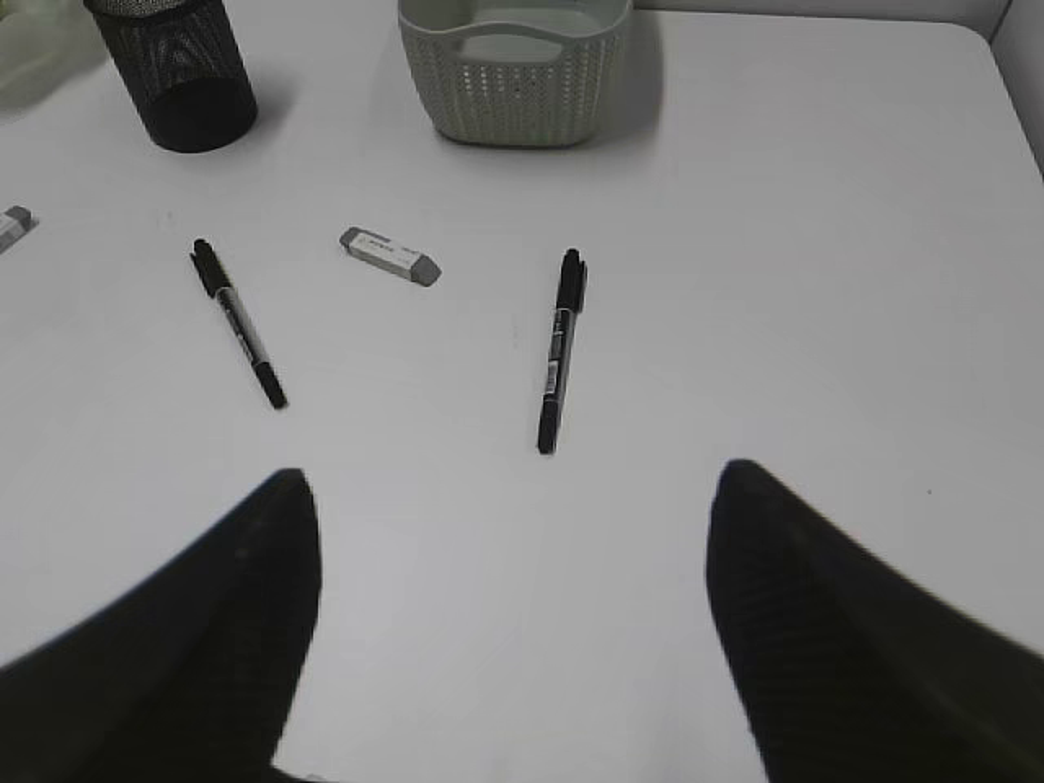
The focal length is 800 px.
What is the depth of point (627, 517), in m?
0.378
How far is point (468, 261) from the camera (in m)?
0.483
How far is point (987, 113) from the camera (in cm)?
55.8
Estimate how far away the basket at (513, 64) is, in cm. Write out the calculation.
Actual span ~ 13.0 cm
Edges: (411, 74), (617, 74)
Apparent span = 617 - 411 = 206 px
Depth = focal length * actual span / apparent span = 800 * 13.0 / 206 = 50.5 cm
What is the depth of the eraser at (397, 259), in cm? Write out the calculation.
Actual span ~ 6.6 cm
Edges: (341, 235), (439, 277)
Apparent span = sqrt((439 - 341)**2 + (277 - 235)**2) = 107 px
Depth = focal length * actual span / apparent span = 800 * 6.6 / 107 = 49.3 cm
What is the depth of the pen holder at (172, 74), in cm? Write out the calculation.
Actual span ~ 7.6 cm
Edges: (126, 87), (234, 35)
Apparent span = sqrt((234 - 126)**2 + (87 - 35)**2) = 120 px
Depth = focal length * actual span / apparent span = 800 * 7.6 / 120 = 50.7 cm
